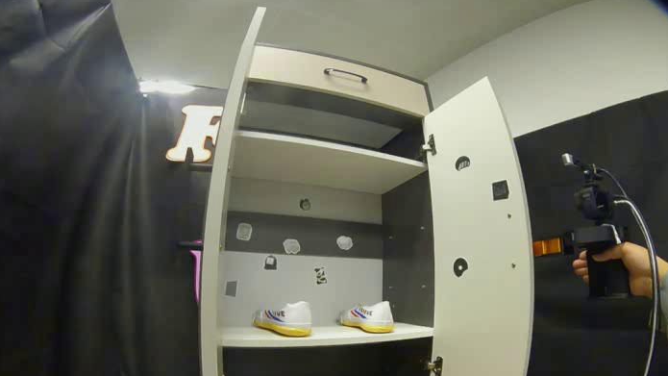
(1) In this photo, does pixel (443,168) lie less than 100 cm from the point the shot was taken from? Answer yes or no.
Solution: yes
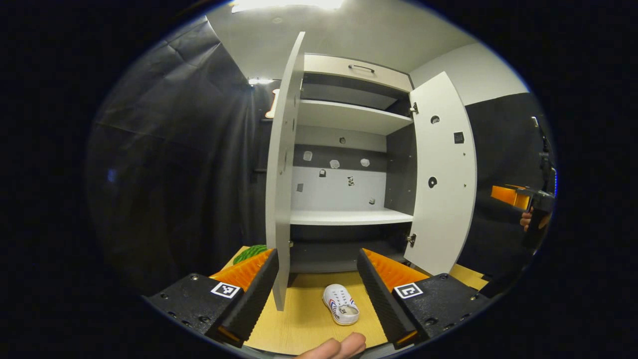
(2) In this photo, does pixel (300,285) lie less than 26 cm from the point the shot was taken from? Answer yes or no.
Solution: no
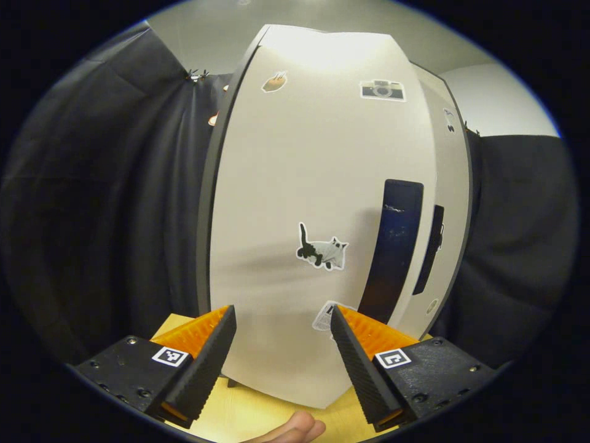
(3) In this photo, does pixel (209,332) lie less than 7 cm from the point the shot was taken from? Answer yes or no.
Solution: no
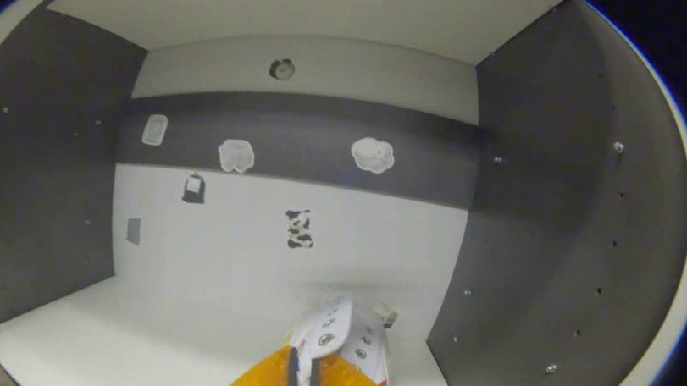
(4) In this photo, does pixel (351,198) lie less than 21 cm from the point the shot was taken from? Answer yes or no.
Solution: yes
